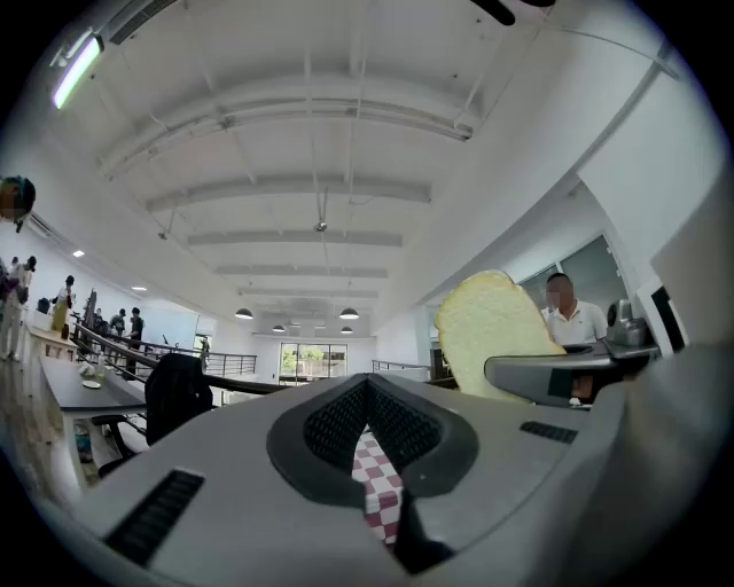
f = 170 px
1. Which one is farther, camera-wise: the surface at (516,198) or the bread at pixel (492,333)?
Of the surface at (516,198) and the bread at pixel (492,333), the one farther from the camera is the surface at (516,198).
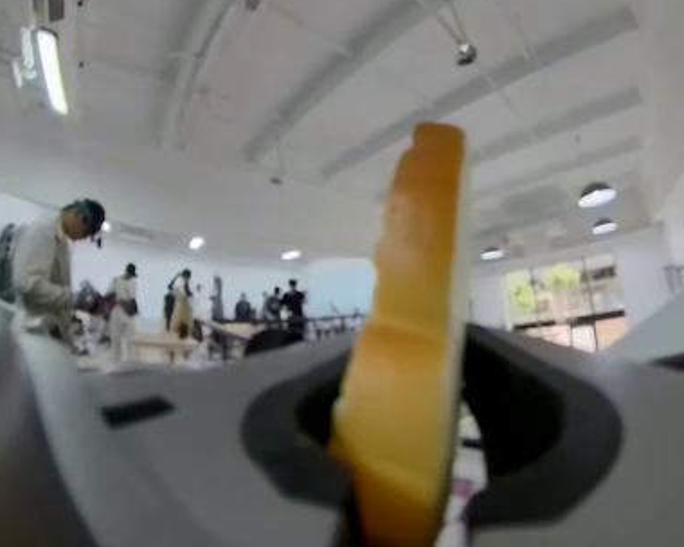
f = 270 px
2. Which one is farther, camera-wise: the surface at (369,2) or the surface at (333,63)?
Of the surface at (369,2) and the surface at (333,63), the one farther from the camera is the surface at (333,63).
